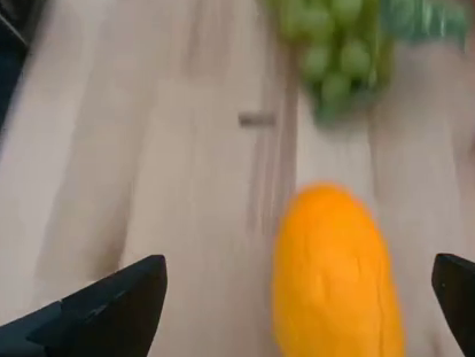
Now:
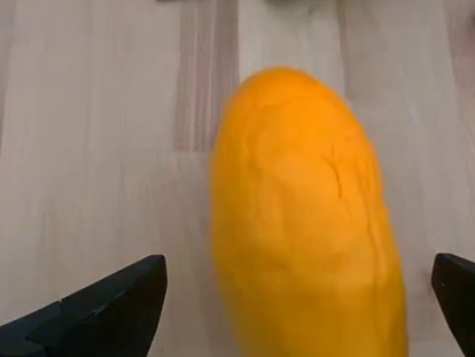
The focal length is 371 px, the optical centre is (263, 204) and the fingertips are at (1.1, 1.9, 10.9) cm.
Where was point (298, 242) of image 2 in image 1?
[332, 305]
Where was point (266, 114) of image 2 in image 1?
[314, 219]
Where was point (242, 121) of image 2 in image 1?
[299, 222]
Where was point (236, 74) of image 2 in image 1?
[294, 181]
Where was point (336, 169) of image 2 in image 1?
[359, 259]
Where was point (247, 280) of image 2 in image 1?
[296, 330]
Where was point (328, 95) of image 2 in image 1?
[357, 209]
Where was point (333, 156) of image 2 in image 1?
[357, 251]
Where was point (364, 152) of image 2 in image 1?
[379, 249]
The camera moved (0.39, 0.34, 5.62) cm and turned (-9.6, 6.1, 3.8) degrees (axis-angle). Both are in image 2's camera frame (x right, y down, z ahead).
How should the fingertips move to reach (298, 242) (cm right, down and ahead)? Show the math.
Match in image 1: (332, 305)
Lens distortion: small
Without the rotation = (332, 305) rotated by (9.6, -6.1, -3.8) degrees = (295, 236)
Disparity in y = 236 − 242 = -6 px, too small to triangulate
Estimated depth ≈ 8.6 cm
Right of the camera = (x − centre x) × depth / focal length = (298 − 263) × 8.6 / 371 = 0.8 cm
Down from the camera = (y − centre y) × depth / focal length = (242 − 204) × 8.6 / 371 = 0.9 cm
From the fingertips = (right, down, depth) − fingertips = (0.8, 0.9, 8.6) − (1.1, 1.9, 10.9) = (-0.3, -1.0, -2.3) cm
If I closed now, would that point be between the fingertips? maybe
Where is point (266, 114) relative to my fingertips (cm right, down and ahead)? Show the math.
Match in image 1: (314, 219)
Lens distortion: small
Without the rotation = (314, 219) rotated by (9.6, -6.1, -3.8) degrees = (273, 155)
Disparity in y = 155 − 114 = 41 px
Pixels from centre = 155 − 204 = -49 px
Depth = (focal length × move down − pixels from centre × move ahead) / disparity = (371 × 0.34 − (-49) × 5.62) / 41 = (126.14 − (-275.38)) / 41 = 401.52 / 41 = 9.8 cm
Right of the camera = (x − centre x) × depth / focal length = (266 − 263) × 9.8 / 371 = 0.1 cm
Down from the camera = (y − centre y) × depth / focal length = (114 − 204) × 9.8 / 371 = -2.4 cm
From the fingertips = (right, down, depth) − fingertips = (0.1, -2.4, 9.8) − (1.1, 1.9, 10.9) = (-1.0, -4.3, -1.1) cm
If I closed now, would that point be between the fingertips? no
